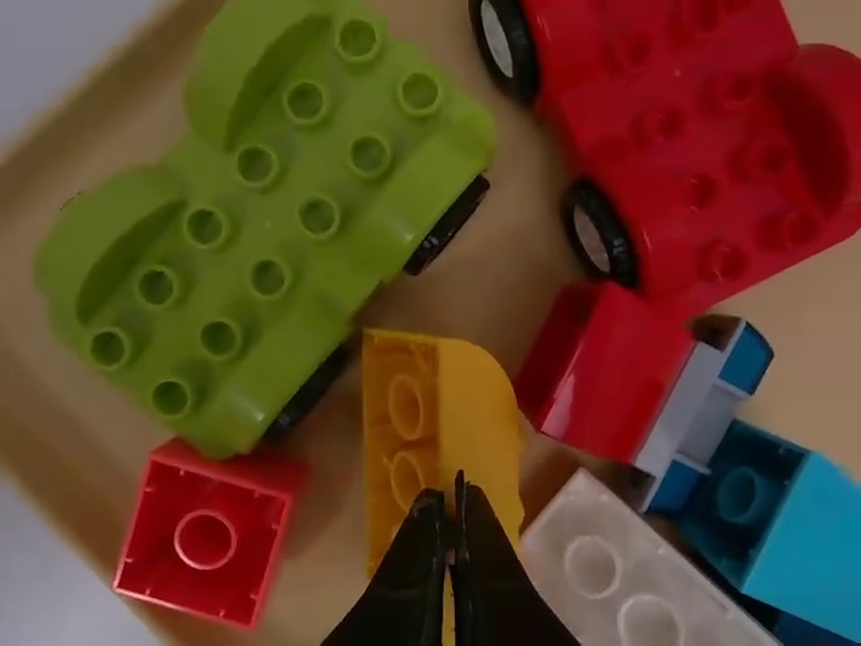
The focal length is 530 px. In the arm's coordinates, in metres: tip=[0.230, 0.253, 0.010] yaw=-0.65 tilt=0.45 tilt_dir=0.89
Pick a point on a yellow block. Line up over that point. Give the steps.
Yellow block: at (474, 411)
Going straight down, the gripper lands at: (443, 487)
Error right in the image ≈ 0.005 m
Error up in the image ≈ 0.019 m
Image right, in the arm's axes = (cos(yaw), sin(yaw)) = (cos(-0.65), sin(-0.65)) = (0.796, -0.605)
Image up, in the arm's axes = (-sin(yaw), cos(yaw)) = (0.605, 0.796)
Move = error right · image right + error up · image up = 0.005 · (0.796, -0.605) + 0.019 · (0.605, 0.796) = (0.015, 0.012) m
Goal = tip + move = (0.230, 0.253) + (0.015, 0.012) = (0.245, 0.265) m
Distance to move = √(0.015² + 0.012²) = 0.019 m
Lined up already (within 0.02 m)? 0.019 < 0.02, so yes
